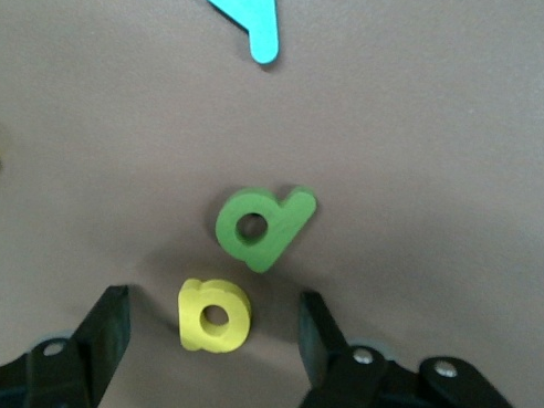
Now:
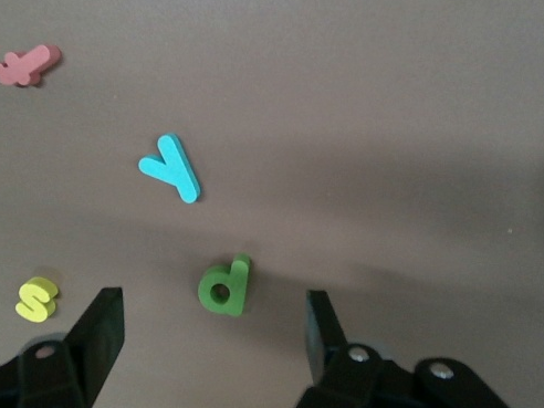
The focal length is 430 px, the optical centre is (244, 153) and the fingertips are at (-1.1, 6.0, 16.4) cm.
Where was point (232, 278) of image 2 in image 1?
[283, 214]
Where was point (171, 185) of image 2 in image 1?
[242, 27]
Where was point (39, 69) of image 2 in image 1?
out of view
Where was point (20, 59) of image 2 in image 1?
out of view
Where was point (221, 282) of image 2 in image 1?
[262, 213]
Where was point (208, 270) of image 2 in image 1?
[248, 188]
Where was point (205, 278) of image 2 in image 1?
[239, 197]
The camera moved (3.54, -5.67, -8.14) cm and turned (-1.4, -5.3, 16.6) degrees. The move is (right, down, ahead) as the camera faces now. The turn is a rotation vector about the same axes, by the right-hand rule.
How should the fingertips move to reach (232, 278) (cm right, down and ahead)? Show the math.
In image 1: (283, 214)
Lens distortion: small
Corrected for the turn = (283, 214) rotated by (1.4, 5.3, -16.6) degrees = (337, 185)
Disparity in x = 337 - 232 = 105 px
Pixels from centre = 337 - 244 = 93 px
Depth = (focal length * move right - pixels from centre * move ahead) / disparity = (430 * 3.54 - 93 * (-8.14)) / 105 = (1522.2 - (-757.02)) / 105 = 2279.22 / 105 = 21.7 cm
Right of the camera = (x - centre x) * depth / focal length = (232 - 244) * 21.7 / 430 = -0.6 cm
Down from the camera = (y - centre y) * depth / focal length = (278 - 153) * 21.7 / 430 = 6.3 cm
Offset = (right, down, depth) - fingertips = (-0.6, 6.3, 21.7) - (-1.1, 6.0, 16.4) = (0.5, 0.3, 5.3) cm
Between the fingers? no
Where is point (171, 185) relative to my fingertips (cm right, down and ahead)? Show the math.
In image 1: (242, 27)
Lens distortion: small
Corrected for the turn = (242, 27) rotated by (1.4, 5.3, -16.6) degrees = (244, 16)
Disparity in y = 16 - 185 = -169 px
Pixels from centre = 16 - 153 = -137 px
Depth = (focal length * move down - pixels from centre * move ahead) / disparity = (430 * (-5.67) - (-137) * (-8.14)) / (-169) = (-2438.1 - 1115.18) / (-169) = -3553.28 / (-169) = 21.0 cm
Right of the camera = (x - centre x) * depth / focal length = (171 - 244) * 21.0 / 430 = -3.6 cm
Down from the camera = (y - centre y) * depth / focal length = (185 - 153) * 21.0 / 430 = 1.6 cm
Offset = (right, down, depth) - fingertips = (-3.6, 1.6, 21.0) - (-1.1, 6.0, 16.4) = (-2.5, -4.4, 4.6) cm
Between the fingers? no
